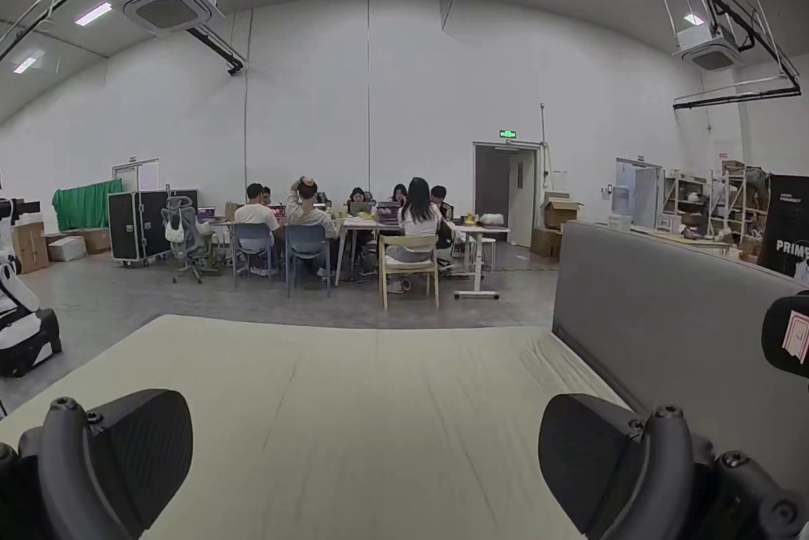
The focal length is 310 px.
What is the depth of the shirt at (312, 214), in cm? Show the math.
True size ≈ 53.2 cm
Endpoints: (286, 206), (335, 222)
Apparent size = sqrt((335 - 286)^2 + (222 - 206)^2) = 52 px
Depth = focal length * true size / apparent size = 310 * 53.2 / 52 = 317.2 cm
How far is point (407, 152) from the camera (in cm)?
581.4
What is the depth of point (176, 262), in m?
4.92
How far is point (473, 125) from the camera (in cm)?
565.0
